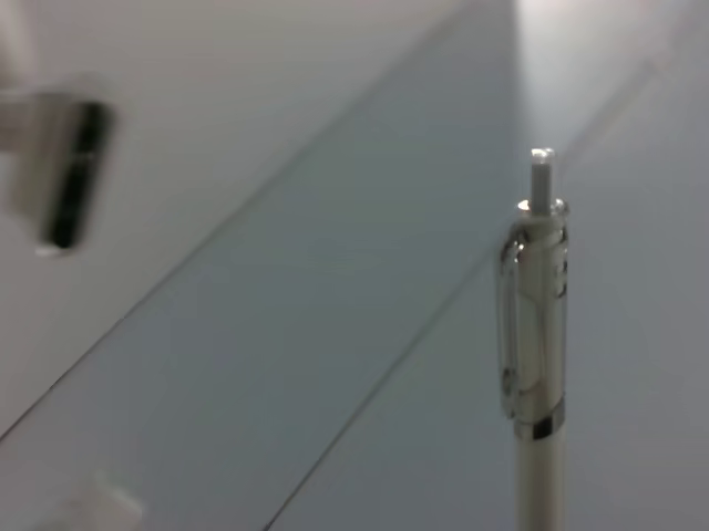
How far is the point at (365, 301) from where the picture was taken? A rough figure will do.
26 inches
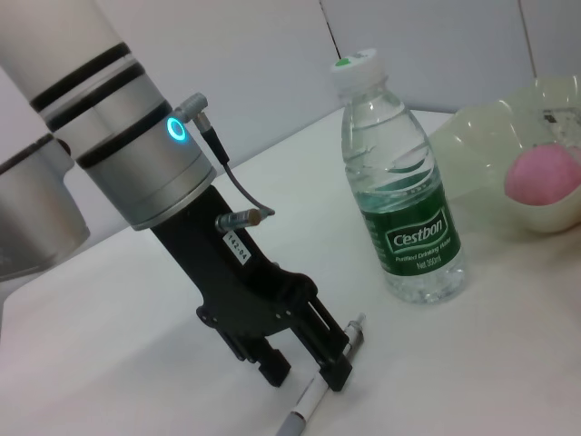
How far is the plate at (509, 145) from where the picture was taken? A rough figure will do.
20 inches
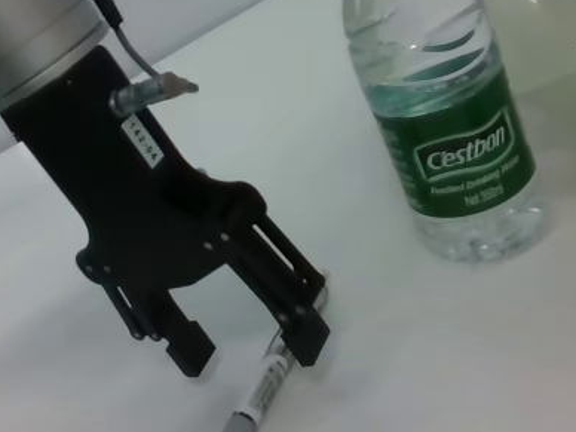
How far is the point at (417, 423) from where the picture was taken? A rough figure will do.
14 inches
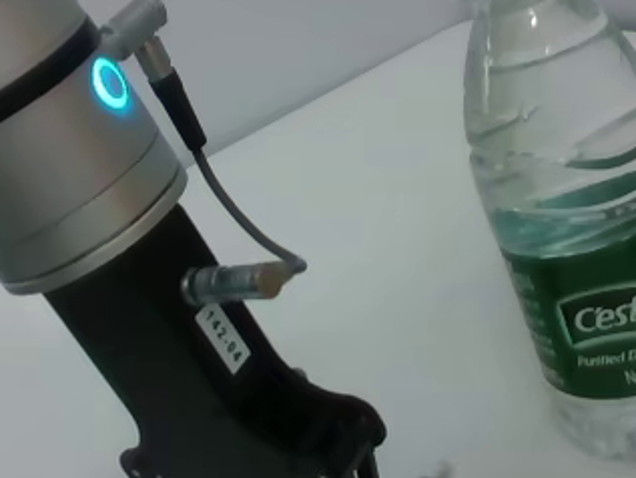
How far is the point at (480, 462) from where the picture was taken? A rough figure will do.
17 inches
